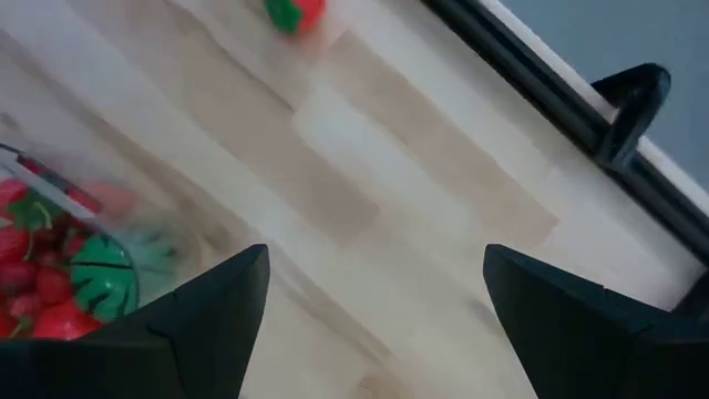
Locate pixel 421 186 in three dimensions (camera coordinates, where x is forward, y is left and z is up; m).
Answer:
(0.278, -0.053, 0.009)

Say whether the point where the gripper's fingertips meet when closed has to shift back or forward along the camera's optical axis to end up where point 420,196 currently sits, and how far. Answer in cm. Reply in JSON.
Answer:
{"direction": "forward", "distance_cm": 16.9}

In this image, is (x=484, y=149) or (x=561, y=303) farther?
(x=484, y=149)

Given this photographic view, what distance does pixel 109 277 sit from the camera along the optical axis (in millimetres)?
237

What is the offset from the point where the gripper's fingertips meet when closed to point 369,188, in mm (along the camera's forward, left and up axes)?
(167, -2, 25)

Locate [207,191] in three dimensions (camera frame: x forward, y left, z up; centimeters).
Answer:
(27.2, 10.9, 0.5)

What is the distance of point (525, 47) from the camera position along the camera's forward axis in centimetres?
26.4

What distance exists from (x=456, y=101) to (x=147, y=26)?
24.1 centimetres

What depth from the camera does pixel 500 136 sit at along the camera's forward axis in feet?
0.916

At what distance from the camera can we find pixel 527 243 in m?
0.281

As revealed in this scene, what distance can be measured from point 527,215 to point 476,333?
3.93 inches

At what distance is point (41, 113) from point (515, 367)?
410 millimetres

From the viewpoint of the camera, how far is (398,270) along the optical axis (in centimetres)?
27.8

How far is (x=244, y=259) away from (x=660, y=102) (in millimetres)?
291

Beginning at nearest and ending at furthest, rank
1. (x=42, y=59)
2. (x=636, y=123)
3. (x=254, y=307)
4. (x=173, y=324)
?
(x=173, y=324)
(x=254, y=307)
(x=636, y=123)
(x=42, y=59)

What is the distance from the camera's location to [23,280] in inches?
8.94

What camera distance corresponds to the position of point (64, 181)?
0.879ft

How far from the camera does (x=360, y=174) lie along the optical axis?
276 millimetres

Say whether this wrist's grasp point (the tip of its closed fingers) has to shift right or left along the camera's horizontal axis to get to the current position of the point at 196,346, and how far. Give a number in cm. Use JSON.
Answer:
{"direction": "left", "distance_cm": 3.8}

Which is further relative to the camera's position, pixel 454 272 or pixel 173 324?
pixel 454 272

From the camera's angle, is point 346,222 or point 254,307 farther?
point 346,222

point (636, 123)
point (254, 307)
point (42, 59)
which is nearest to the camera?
point (254, 307)

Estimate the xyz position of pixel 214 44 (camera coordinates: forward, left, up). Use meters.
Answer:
(0.271, 0.104, 0.115)

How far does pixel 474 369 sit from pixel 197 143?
0.275 metres

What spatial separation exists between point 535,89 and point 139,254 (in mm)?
323

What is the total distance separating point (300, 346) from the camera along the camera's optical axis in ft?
0.905

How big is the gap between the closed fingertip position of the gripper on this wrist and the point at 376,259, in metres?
0.171
